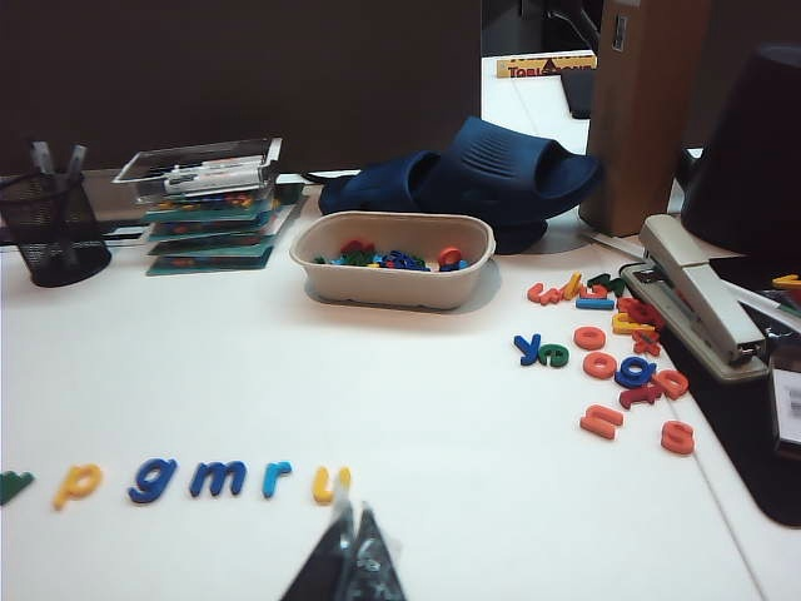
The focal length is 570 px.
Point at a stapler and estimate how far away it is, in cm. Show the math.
Pixel: (677, 281)
Edge pixels: (639, 237), (752, 379)
Size in pixels = √((752 - 639)² + (379 - 237)²) = 181 px
Real size ≈ 15.1 cm
Depth = focal length × real size / size in pixels = 570 × 15.1 / 181 = 47.6 cm
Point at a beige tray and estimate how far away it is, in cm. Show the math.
Pixel: (418, 234)
Edge pixels: (290, 249), (483, 264)
Size in pixels = √((483 - 290)² + (264 - 249)²) = 194 px
Real size ≈ 18.1 cm
Depth = focal length × real size / size in pixels = 570 × 18.1 / 194 = 53.2 cm
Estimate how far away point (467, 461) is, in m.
0.375
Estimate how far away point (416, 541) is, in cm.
33.1
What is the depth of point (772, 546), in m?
0.310
